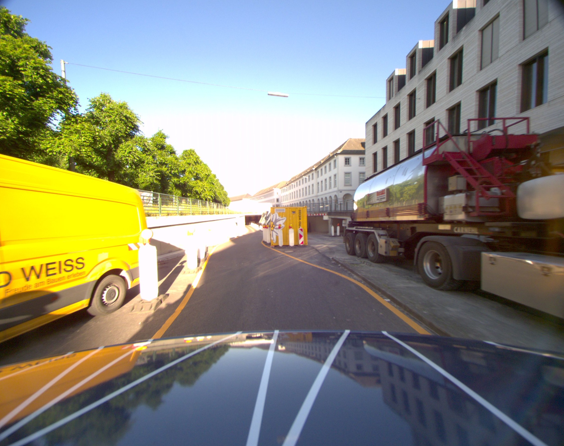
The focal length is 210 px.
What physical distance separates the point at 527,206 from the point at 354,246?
19.4 ft

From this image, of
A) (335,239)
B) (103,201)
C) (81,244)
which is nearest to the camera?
(81,244)

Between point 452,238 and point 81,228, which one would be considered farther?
point 452,238

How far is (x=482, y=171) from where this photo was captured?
13.5ft

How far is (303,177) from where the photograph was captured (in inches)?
2641

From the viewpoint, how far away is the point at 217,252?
44.1 ft

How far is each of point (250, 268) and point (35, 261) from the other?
18.8 ft

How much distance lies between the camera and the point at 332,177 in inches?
1781

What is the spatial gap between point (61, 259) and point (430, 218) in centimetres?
690

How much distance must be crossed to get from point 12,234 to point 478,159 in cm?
749

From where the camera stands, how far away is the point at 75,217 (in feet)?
10.7

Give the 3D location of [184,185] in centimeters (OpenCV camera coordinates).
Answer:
(-1452, -560, 3092)

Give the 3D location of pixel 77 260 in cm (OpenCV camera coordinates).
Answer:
(-320, 59, 319)

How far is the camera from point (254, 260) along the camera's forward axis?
972 centimetres

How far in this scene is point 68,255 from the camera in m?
3.07

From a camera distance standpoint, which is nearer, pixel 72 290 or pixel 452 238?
pixel 72 290

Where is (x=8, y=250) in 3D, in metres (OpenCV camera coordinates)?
(-3.28, 0.33, 2.42)

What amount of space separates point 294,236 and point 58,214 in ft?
38.2

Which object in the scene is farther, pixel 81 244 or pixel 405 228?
pixel 405 228

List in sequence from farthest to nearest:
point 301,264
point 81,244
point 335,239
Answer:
1. point 335,239
2. point 301,264
3. point 81,244

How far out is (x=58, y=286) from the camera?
289 centimetres

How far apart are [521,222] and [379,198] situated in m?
3.87

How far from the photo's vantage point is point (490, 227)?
3.78 metres
